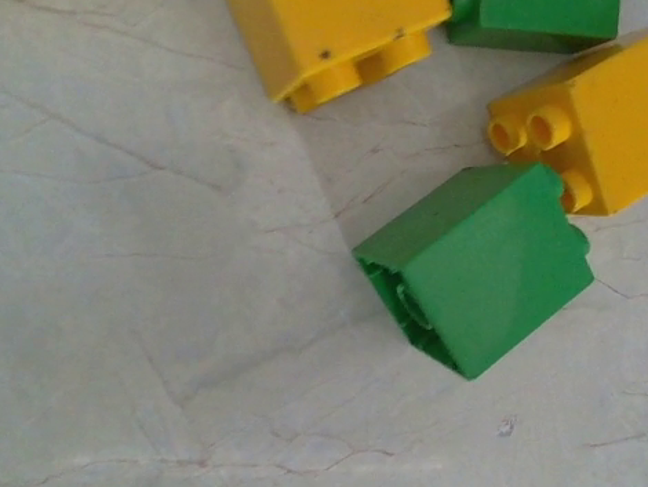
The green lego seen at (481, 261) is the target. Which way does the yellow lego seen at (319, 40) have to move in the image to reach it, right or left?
Right
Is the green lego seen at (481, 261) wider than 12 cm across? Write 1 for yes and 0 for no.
0
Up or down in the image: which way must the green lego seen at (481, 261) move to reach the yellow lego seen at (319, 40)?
Up
